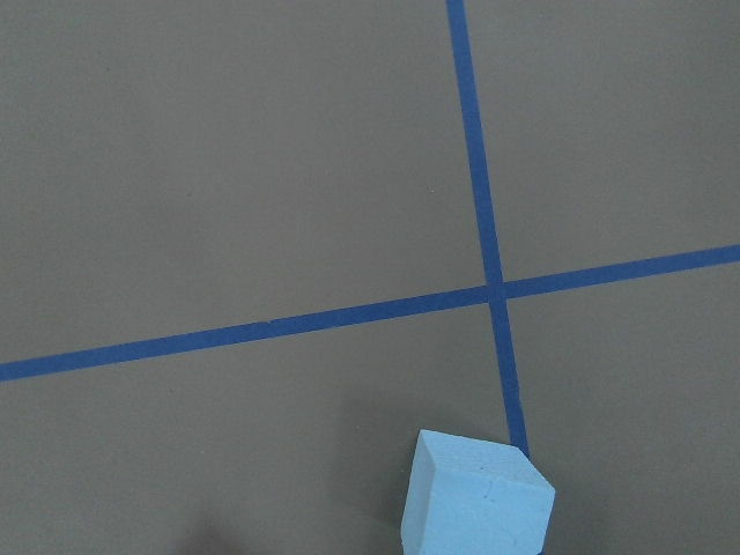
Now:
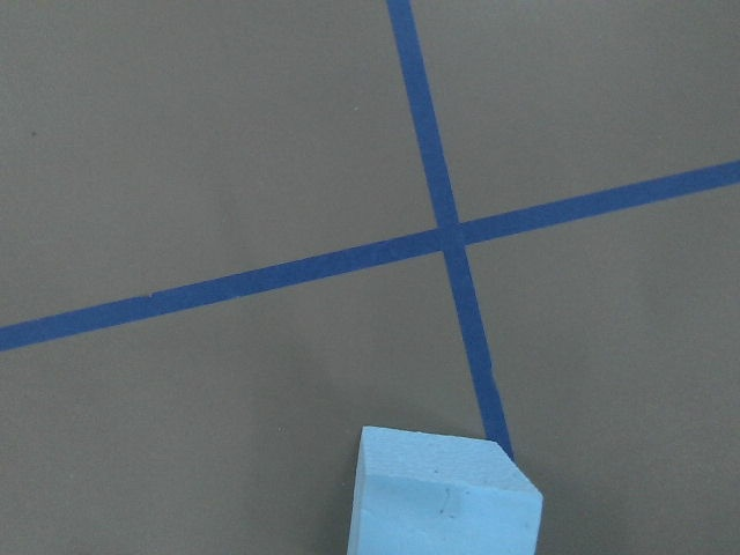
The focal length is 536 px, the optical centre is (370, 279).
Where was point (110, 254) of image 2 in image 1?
[240, 289]
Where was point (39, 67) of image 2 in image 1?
[195, 144]
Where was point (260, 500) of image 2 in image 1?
[340, 478]
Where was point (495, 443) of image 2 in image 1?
[517, 448]
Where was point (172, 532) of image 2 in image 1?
[274, 497]
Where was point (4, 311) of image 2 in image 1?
[159, 327]
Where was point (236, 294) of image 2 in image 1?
[332, 325]
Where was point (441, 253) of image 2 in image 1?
[487, 304]
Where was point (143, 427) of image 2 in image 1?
[258, 419]
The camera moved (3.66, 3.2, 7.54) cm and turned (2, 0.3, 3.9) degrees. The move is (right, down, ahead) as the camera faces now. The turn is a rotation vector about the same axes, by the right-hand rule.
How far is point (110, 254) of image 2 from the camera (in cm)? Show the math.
Match in image 1: (240, 289)
Lens distortion: small
With the camera's turn undone = (240, 289) rotated by (-2, -0.3, -3.9) degrees = (238, 317)
Parallax in x = 238 - 110 = 128 px
Pixels from centre = 238 - 370 = -132 px
Depth = (focal length * move right - pixels from centre * move ahead) / parallax = (536 * 3.66 - (-132) * 7.54) / 128 = (1961.76 - (-995.28)) / 128 = 2957.04 / 128 = 23.1 cm
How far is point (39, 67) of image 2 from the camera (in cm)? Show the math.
Match in image 1: (195, 144)
Lens distortion: small
With the camera's turn undone = (195, 144) rotated by (-2, -0.3, -3.9) degrees = (185, 176)
Parallax in x = 185 - 39 = 146 px
Pixels from centre = 185 - 370 = -185 px
Depth = (focal length * move right - pixels from centre * move ahead) / parallax = (536 * 3.66 - (-185) * 7.54) / 146 = (1961.76 - (-1394.9)) / 146 = 3356.66 / 146 = 23.0 cm
